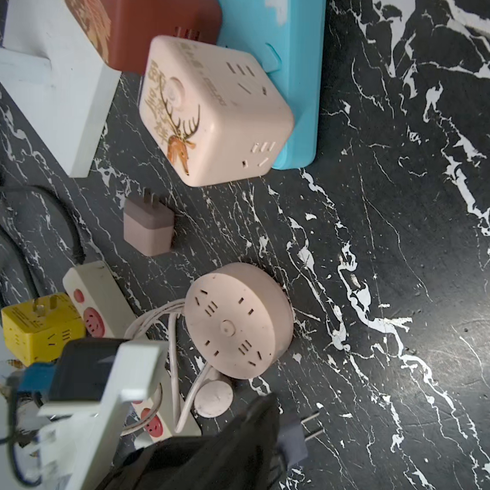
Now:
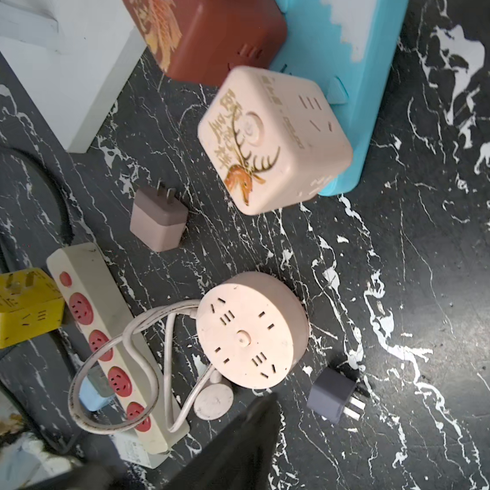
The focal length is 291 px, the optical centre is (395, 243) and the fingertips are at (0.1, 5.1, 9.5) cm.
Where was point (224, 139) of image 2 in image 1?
[159, 113]
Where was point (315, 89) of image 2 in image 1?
[249, 59]
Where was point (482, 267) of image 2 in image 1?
[447, 220]
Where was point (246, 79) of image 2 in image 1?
[164, 46]
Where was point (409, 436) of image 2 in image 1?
[403, 415]
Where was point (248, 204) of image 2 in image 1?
[188, 174]
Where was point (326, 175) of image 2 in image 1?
[268, 140]
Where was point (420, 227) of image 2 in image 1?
[381, 189]
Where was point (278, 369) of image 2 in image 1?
[264, 355]
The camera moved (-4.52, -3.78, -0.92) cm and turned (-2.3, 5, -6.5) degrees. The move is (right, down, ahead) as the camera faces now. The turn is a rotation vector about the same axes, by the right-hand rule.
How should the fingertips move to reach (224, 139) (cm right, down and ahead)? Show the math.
In image 1: (159, 113)
Lens distortion: small
Without the rotation = (159, 113) rotated by (2.3, -5, 6.5) degrees = (127, 57)
Parallax in x = 127 - 224 = -97 px
Pixels from centre = 127 - 395 = -268 px
Depth = (focal length * move right - pixels from centre * move ahead) / parallax = (291 * (-4.52) - (-268) * (-0.92)) / (-97) = (-1315.32 - 246.56) / (-97) = -1561.88 / (-97) = 16.1 cm
Right of the camera: about -9.4 cm
Down from the camera: about -5.4 cm
Offset = (right, down, depth) - fingertips = (-9.4, -5.4, 16.1) - (0.1, 5.1, 9.5) = (-9.5, -10.5, 6.6) cm
Between the fingers? no
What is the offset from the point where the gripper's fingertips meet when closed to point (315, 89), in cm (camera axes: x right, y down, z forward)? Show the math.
In image 1: (249, 59)
Lens distortion: small
Without the rotation = (249, 59) rotated by (2.3, -5, 6.5) degrees = (236, 15)
Parallax in x = 236 - 315 = -79 px
Pixels from centre = 236 - 395 = -159 px
Depth = (focal length * move right - pixels from centre * move ahead) / parallax = (291 * (-4.52) - (-159) * (-0.92)) / (-79) = (-1315.32 - 146.28) / (-79) = -1461.6 / (-79) = 18.5 cm
Right of the camera: about -5.1 cm
Down from the camera: about -9.2 cm
Offset = (right, down, depth) - fingertips = (-5.1, -9.2, 18.5) - (0.1, 5.1, 9.5) = (-5.2, -14.3, 9.0) cm
Between the fingers? no
